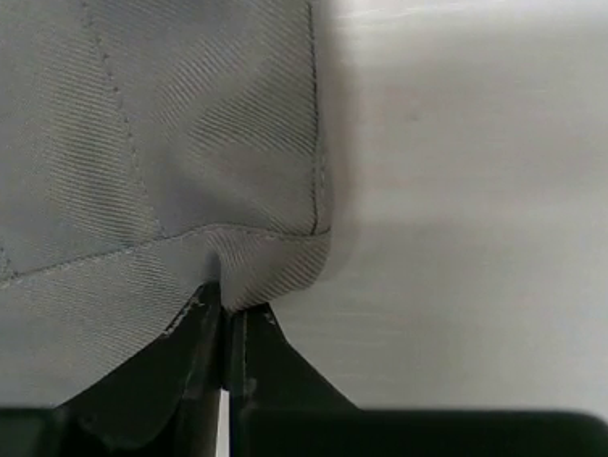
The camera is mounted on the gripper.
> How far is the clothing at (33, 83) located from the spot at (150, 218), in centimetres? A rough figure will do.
Roughly 4 centimetres in a straight line.
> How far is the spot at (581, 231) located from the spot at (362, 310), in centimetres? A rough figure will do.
Roughly 5 centimetres in a straight line.
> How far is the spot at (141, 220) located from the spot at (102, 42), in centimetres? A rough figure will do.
Roughly 4 centimetres in a straight line.
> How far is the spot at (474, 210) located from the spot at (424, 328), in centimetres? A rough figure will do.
Roughly 3 centimetres in a straight line.
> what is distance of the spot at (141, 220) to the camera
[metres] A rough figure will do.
I'd estimate 0.14 metres.
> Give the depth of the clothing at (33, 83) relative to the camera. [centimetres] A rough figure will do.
It's 13 centimetres away.
